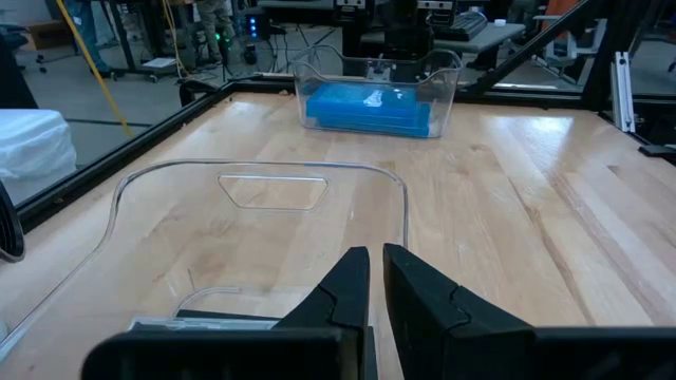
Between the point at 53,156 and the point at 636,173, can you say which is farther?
the point at 53,156

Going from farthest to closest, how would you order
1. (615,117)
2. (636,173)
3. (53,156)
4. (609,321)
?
(53,156) > (615,117) > (636,173) > (609,321)

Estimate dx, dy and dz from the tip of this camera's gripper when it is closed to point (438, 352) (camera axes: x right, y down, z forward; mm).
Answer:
(8, 10, -48)

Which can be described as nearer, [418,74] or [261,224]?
[261,224]

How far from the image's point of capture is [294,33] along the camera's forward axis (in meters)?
1.558

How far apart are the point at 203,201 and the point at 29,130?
1.459 meters

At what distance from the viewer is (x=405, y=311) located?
8.2 cm

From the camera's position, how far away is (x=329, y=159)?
497 millimetres

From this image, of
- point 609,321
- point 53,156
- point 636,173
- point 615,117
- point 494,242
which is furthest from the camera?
point 53,156

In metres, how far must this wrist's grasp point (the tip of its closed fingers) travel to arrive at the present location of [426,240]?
0.244

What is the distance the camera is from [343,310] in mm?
64

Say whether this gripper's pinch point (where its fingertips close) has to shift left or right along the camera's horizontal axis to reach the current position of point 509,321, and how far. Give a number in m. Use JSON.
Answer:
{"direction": "right", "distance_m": 0.019}

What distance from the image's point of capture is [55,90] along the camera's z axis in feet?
12.526

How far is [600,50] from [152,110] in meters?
3.418

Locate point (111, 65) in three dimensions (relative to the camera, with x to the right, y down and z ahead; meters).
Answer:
(-2.784, -1.545, 4.101)

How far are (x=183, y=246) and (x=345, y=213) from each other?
6.69 inches

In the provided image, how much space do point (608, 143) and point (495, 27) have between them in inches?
32.94

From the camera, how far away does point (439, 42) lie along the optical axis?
3.135 feet

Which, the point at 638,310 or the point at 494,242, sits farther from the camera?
the point at 494,242

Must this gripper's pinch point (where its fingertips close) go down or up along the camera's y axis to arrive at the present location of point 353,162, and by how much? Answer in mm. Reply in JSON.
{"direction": "up", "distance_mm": 64}

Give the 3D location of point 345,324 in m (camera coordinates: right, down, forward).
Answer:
(0.001, 0.023, 0.059)

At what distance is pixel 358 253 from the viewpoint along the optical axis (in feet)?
0.318

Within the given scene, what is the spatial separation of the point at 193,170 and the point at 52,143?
4.592ft

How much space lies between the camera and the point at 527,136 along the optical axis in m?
0.563

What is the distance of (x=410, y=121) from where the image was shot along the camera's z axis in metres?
0.543

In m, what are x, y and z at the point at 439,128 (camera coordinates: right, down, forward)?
(0.160, -0.105, 0.554)

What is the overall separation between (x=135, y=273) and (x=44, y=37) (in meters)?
6.414
